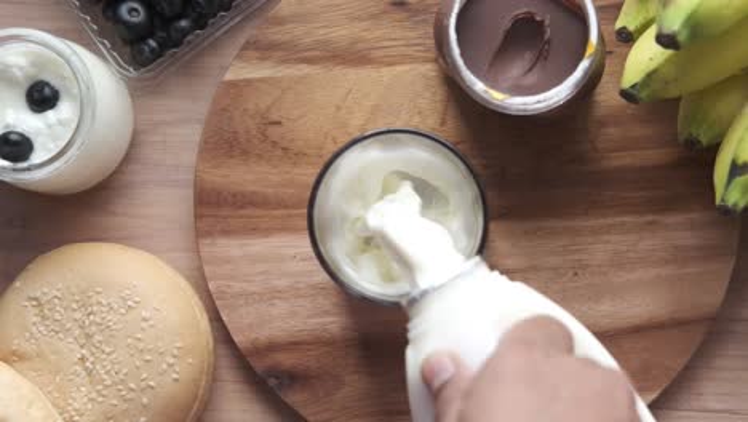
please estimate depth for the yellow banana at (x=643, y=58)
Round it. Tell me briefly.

Estimated at 67 centimeters.

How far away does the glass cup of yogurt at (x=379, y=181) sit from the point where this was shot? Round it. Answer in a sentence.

That's 71 centimeters.

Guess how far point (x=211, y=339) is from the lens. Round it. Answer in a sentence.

It's about 74 centimeters away.

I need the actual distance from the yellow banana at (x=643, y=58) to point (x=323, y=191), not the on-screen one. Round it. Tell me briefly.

Roughly 15 centimeters.

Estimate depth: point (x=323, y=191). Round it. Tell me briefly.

70 centimeters from the camera.

